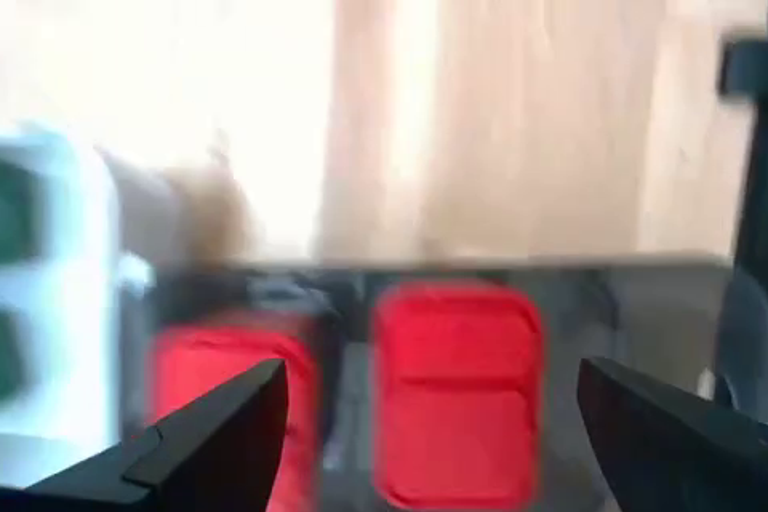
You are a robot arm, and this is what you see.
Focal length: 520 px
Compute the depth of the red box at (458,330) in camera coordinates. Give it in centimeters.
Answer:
Approximately 14.8 cm.
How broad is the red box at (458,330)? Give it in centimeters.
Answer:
About 4.6 cm, judging by the image.
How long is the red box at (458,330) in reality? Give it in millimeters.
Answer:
It measures roughly 66 mm.
